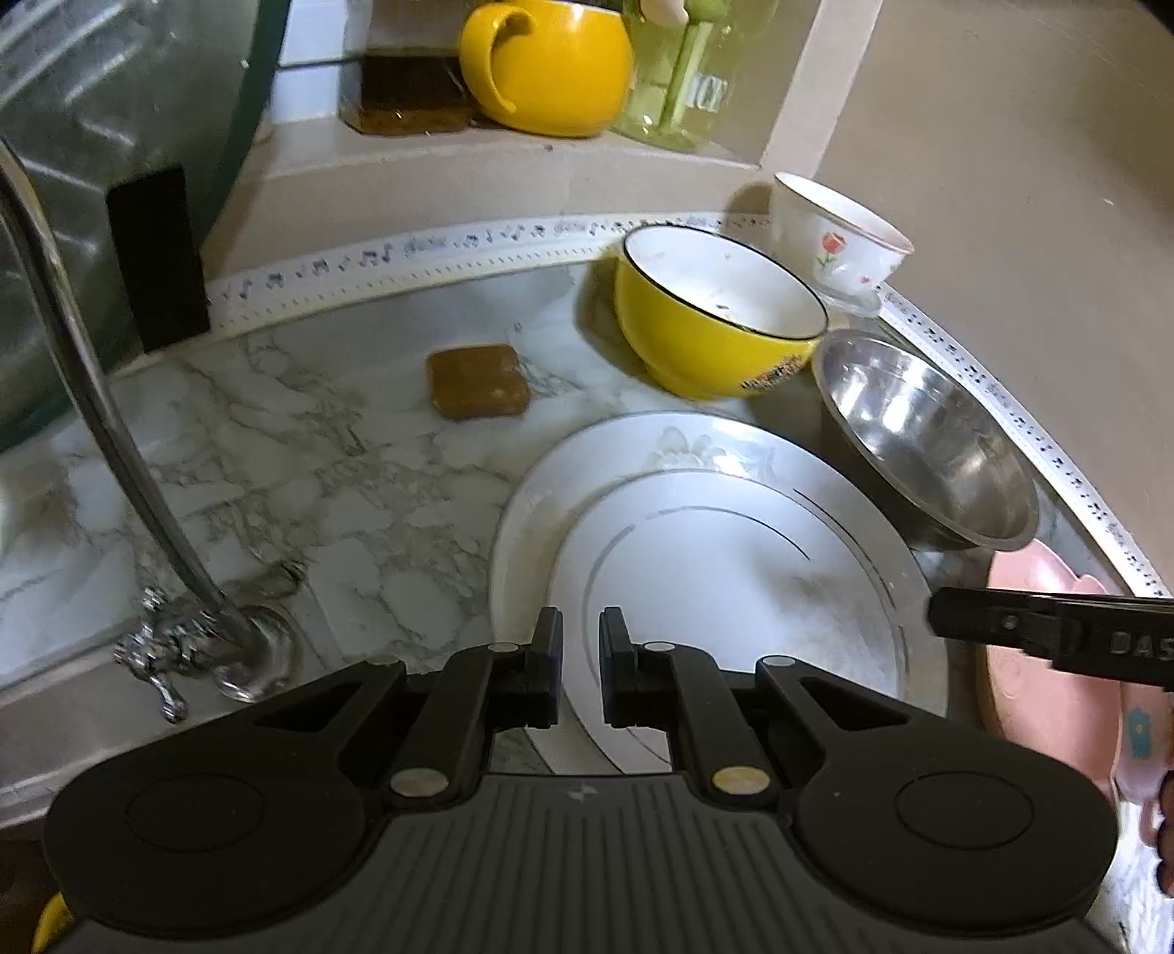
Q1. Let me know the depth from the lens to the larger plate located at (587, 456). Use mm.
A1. It's roughly 232 mm from the lens.

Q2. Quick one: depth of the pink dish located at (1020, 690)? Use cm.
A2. Approximately 23.3 cm.

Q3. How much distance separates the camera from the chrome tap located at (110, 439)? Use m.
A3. Somewhere near 0.091 m.

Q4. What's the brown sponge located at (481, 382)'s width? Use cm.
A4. About 5.1 cm across.

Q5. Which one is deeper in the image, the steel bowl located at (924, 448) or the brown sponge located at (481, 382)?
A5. It's the steel bowl.

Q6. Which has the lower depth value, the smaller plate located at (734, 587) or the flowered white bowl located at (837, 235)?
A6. the smaller plate

